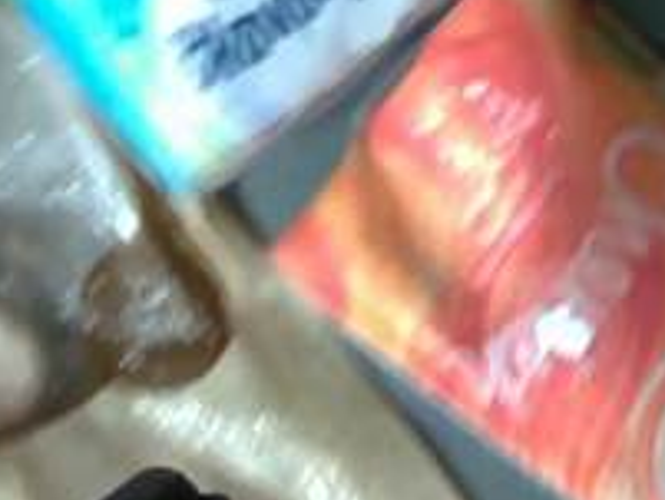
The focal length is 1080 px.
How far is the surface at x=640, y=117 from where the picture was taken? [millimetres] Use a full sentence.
The distance between the lens and the surface at x=640, y=117 is 128 millimetres.
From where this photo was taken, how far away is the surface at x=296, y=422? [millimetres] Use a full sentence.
The surface at x=296, y=422 lies at roughly 169 millimetres from the camera.
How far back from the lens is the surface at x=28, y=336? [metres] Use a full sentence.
The surface at x=28, y=336 has a depth from the camera of 0.17 metres.
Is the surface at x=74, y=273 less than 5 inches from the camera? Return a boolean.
False
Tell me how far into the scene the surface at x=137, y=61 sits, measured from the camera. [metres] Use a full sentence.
From where the picture was taken, the surface at x=137, y=61 is about 0.13 metres away.
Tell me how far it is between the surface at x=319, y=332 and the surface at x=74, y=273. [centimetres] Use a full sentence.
The direct distance between the surface at x=319, y=332 and the surface at x=74, y=273 works out to 4 centimetres.
